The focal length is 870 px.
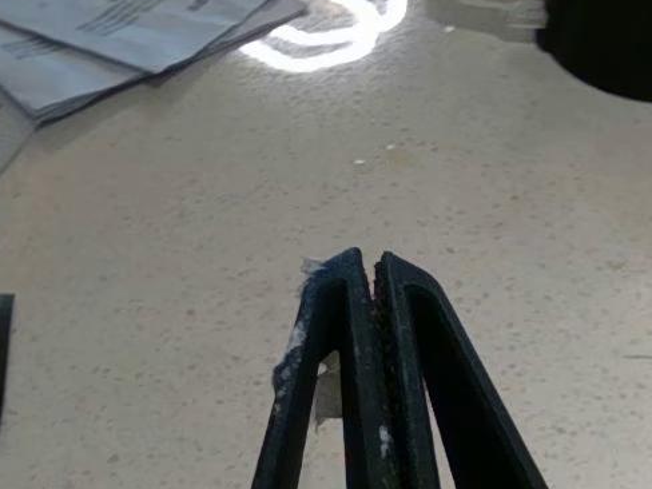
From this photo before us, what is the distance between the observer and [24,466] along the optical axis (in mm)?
369

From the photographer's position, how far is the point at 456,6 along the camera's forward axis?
0.628m

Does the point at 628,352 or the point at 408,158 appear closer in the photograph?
the point at 628,352

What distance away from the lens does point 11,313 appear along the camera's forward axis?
0.423 m

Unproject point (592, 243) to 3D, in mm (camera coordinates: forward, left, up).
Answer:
(470, -142, -1)

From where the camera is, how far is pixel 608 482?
14.65 inches

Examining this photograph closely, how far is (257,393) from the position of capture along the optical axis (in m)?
0.397

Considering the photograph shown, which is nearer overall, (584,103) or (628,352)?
(628,352)

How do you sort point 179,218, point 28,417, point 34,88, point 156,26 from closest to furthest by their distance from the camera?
point 28,417 < point 179,218 < point 34,88 < point 156,26

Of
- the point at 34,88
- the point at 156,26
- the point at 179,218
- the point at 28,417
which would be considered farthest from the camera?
the point at 156,26

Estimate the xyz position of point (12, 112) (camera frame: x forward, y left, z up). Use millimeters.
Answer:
(527, 191, 79)

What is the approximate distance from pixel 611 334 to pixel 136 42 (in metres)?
0.350

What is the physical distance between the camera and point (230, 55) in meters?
0.581

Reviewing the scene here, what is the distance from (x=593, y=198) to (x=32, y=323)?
31.1 centimetres

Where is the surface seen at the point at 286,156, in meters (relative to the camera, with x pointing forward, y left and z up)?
(0.513, 0.024, 0.050)

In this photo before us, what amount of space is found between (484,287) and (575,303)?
4.6cm

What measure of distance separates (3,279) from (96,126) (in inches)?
5.03

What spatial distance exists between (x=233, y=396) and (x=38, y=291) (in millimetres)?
120

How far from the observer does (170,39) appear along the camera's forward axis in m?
0.581

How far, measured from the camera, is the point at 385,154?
51.7cm

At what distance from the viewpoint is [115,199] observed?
0.483 m

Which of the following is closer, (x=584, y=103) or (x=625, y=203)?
(x=625, y=203)

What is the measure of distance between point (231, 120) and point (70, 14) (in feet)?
0.523
